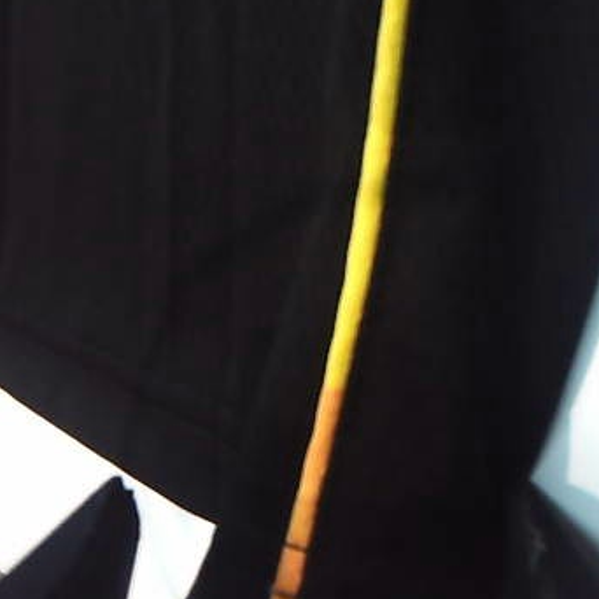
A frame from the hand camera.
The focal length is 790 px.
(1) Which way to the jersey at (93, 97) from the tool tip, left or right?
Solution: Left.
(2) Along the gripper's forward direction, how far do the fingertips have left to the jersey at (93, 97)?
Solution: 9 centimeters.
